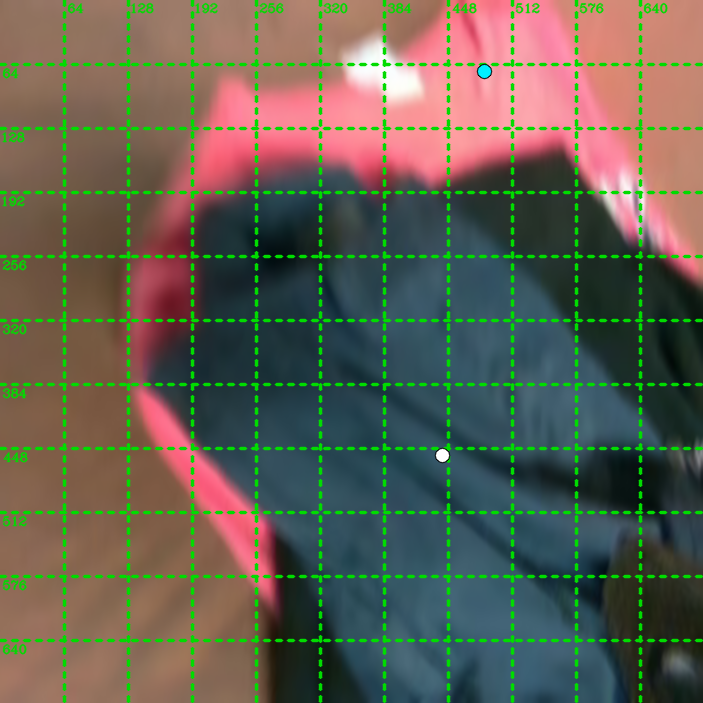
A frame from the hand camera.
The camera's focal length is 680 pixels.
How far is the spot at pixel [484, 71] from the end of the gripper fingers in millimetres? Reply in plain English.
Around 402 millimetres, I'd say.
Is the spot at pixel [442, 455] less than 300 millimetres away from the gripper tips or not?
yes
